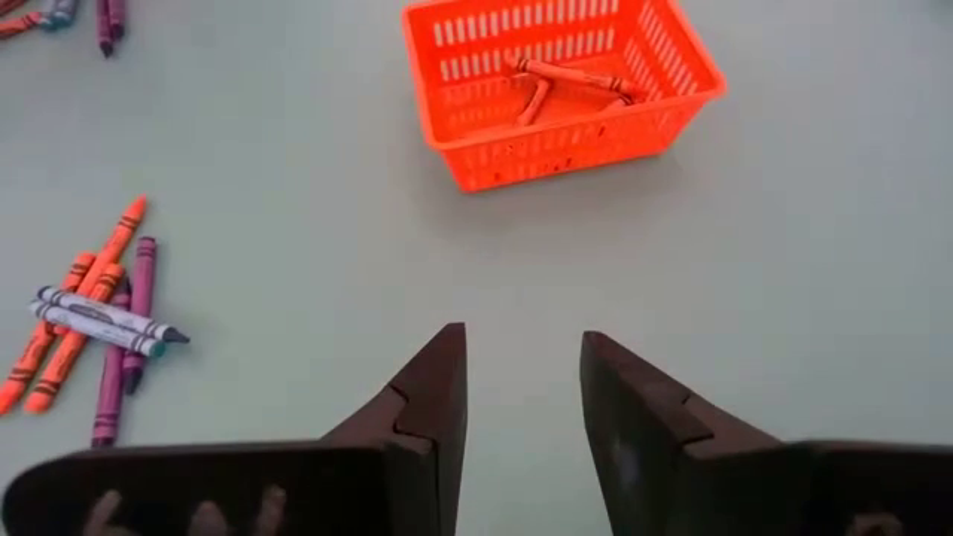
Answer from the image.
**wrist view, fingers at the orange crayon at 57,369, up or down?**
Head down to aim at the orange crayon at 57,369.

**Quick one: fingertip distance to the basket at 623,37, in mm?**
It measures 280mm.

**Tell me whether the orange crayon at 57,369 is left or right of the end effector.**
It's left for the orange crayon at 57,369.

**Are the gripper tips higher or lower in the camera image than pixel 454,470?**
The gripper tips are higher in the camera image.

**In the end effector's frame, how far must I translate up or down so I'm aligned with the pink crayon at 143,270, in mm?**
The up/down move of the end effector in its own frame that lines it up with the pink crayon at 143,270 is 39mm down.

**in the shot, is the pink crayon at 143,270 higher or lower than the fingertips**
In the shot, the pink crayon at 143,270 appears higher than the fingertips.

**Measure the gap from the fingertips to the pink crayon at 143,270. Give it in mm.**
roughly 257mm

